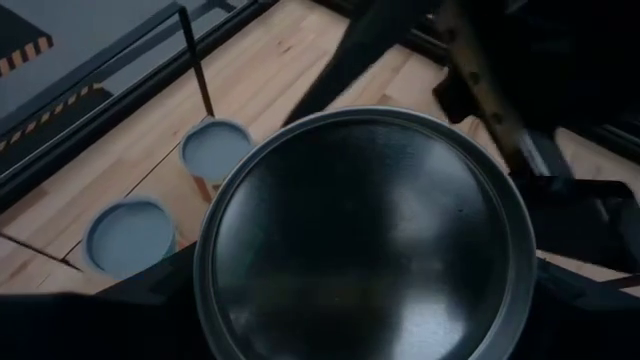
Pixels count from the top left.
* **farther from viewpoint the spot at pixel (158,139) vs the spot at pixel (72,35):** The spot at pixel (72,35).
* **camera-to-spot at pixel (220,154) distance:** 29 centimeters.
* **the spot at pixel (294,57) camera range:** 49 centimeters.
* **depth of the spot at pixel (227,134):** 30 centimeters.
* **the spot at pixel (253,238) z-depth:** 7 centimeters.
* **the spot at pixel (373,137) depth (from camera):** 7 centimeters.
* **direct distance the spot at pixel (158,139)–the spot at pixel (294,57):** 23 centimeters.
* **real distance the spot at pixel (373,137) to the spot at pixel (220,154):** 24 centimeters.
